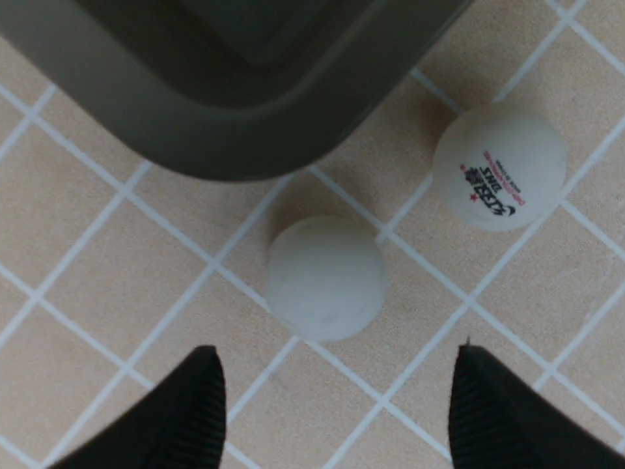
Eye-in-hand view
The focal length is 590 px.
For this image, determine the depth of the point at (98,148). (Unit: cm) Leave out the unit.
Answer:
20.5
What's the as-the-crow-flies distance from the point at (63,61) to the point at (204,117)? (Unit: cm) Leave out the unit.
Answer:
2.8
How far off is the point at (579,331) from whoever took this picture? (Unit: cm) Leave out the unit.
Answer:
21.3
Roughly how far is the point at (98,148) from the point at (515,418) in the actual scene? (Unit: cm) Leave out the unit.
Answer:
16.8
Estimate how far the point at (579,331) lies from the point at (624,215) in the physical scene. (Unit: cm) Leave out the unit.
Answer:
4.5
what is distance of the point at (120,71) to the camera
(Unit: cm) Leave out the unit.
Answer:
11.6
